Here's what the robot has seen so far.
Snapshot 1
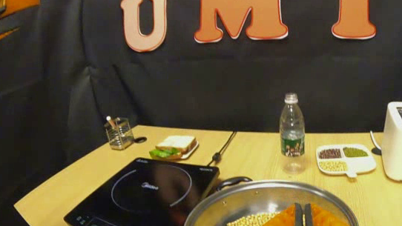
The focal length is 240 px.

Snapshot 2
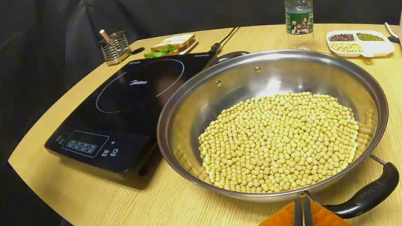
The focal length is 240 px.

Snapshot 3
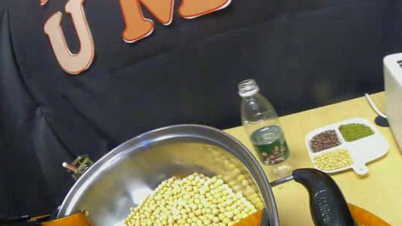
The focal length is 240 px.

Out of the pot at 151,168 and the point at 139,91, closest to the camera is the pot at 151,168.
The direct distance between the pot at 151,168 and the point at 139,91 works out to fifty-three centimetres.
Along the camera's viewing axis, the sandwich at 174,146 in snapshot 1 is sixty-six centimetres out.
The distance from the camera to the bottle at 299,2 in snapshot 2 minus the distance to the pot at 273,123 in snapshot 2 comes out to ten centimetres.
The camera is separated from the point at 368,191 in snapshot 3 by twenty-eight centimetres.
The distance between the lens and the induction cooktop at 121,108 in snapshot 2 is thirty-six centimetres.
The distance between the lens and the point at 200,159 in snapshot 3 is twenty-four centimetres.
